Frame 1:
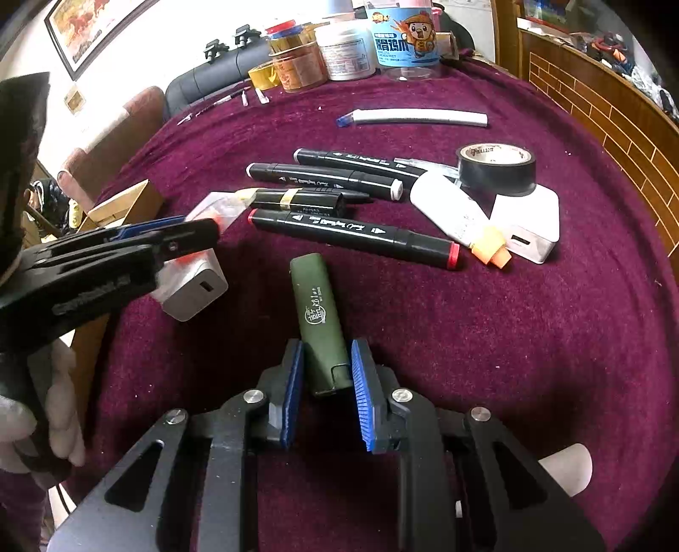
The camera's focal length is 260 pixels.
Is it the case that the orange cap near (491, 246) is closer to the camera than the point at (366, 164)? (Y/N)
Y
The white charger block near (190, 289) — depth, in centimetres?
15.0 centimetres
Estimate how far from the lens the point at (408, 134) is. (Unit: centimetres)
21.2 centimetres
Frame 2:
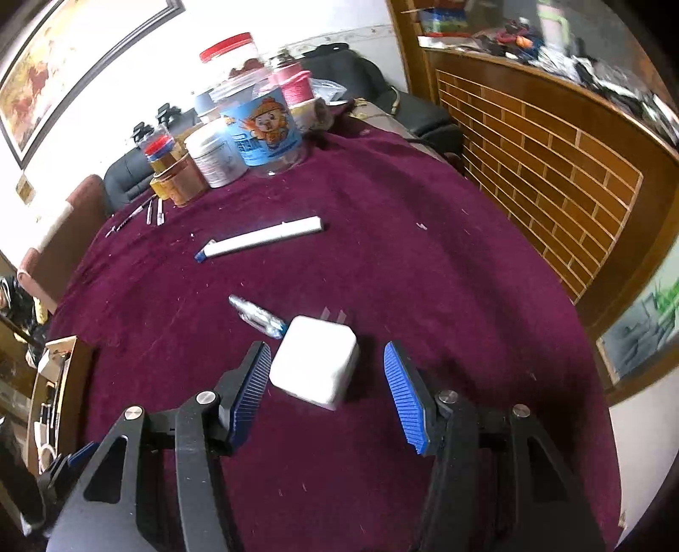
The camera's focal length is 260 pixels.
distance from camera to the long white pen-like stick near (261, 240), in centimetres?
26.8 centimetres
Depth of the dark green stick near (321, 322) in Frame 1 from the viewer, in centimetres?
12.6 centimetres
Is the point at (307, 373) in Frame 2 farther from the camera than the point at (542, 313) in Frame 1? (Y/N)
Y
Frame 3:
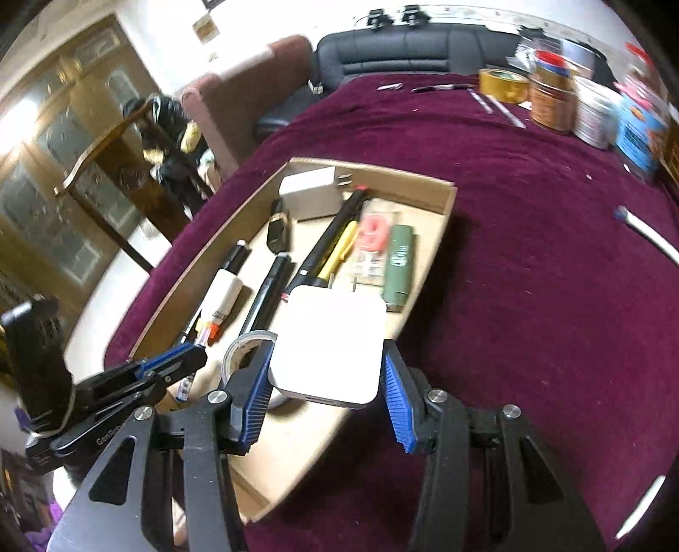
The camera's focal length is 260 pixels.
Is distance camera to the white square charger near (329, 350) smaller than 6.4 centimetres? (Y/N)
N
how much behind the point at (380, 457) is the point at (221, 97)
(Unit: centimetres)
83.7 centimetres
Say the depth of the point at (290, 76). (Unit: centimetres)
122.8 centimetres
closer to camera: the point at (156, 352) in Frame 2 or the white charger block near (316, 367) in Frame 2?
the white charger block near (316, 367) in Frame 2
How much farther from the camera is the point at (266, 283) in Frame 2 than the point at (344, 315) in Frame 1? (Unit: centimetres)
10.1 centimetres
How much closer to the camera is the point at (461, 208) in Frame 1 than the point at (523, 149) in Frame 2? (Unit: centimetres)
42.4 centimetres
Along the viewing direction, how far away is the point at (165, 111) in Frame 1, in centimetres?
121.7 centimetres
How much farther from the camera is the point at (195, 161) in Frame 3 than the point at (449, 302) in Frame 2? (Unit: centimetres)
126.5 centimetres
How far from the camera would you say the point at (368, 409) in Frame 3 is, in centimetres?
15.9 centimetres
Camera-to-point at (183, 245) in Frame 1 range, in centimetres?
12.4 centimetres
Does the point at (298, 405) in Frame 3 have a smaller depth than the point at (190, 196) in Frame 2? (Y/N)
Y
